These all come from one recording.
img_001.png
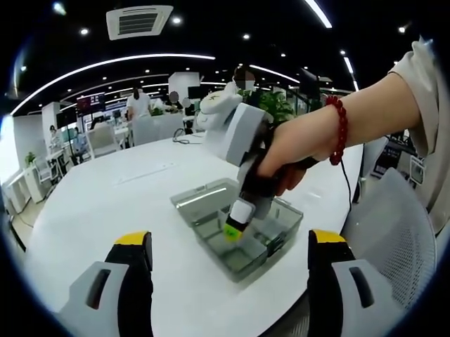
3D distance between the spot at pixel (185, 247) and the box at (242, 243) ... 10.0 cm
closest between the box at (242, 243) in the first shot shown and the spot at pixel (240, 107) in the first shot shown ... the spot at pixel (240, 107) in the first shot shown
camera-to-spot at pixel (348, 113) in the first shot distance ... 9.9 cm
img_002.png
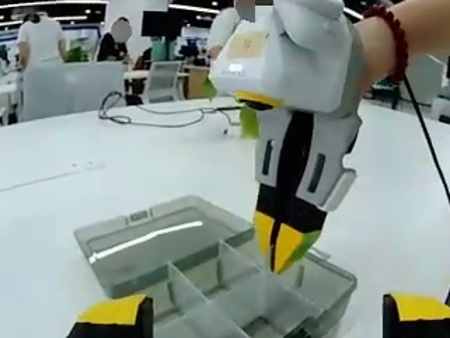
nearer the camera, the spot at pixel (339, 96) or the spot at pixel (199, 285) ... the spot at pixel (339, 96)
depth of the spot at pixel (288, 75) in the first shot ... 459.7 cm
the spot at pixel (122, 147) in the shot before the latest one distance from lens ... 181.0 cm
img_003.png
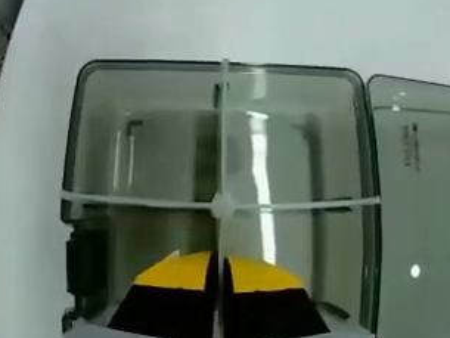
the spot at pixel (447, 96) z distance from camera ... 13.4 cm
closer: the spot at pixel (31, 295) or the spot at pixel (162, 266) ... the spot at pixel (162, 266)
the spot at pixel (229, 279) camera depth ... 9.8 cm
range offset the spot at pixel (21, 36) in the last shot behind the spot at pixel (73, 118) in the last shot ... 5.1 cm
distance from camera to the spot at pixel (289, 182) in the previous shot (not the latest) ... 20.9 cm
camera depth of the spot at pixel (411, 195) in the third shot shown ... 12.8 cm
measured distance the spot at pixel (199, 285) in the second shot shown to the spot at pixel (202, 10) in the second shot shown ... 628.7 cm
